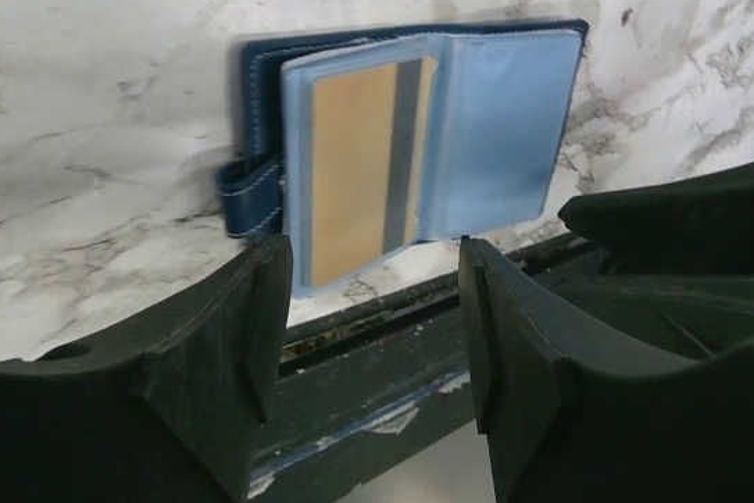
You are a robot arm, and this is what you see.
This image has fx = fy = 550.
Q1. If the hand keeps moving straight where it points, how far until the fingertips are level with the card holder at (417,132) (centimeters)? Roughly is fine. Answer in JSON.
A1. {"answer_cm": 7}

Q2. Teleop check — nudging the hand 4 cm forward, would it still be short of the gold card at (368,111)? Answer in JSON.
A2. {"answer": true}

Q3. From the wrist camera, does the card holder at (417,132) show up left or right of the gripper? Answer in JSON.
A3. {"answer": "right"}

